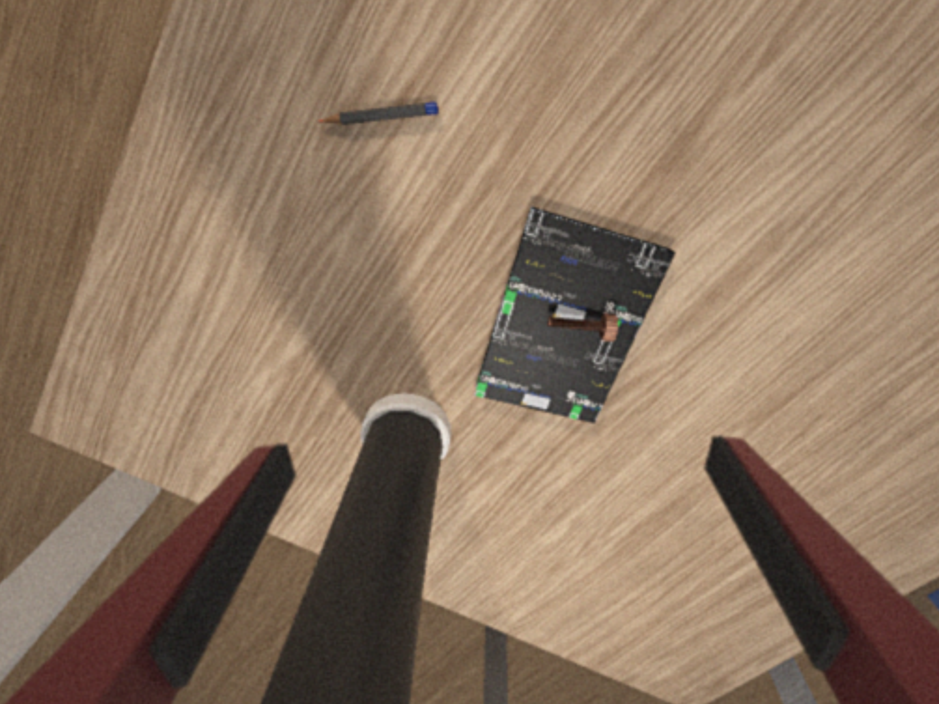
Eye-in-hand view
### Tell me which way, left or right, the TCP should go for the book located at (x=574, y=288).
right

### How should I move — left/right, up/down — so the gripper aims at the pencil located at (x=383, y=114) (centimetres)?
8.3 to the left and 4.3 up

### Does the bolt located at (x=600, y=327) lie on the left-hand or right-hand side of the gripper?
right

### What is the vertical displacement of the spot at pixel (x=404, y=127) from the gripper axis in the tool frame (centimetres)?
3.4 up

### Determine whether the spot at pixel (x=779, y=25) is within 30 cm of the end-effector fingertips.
No.

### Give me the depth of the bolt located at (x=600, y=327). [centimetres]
41.2

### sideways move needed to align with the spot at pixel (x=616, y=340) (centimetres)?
10.7 to the right

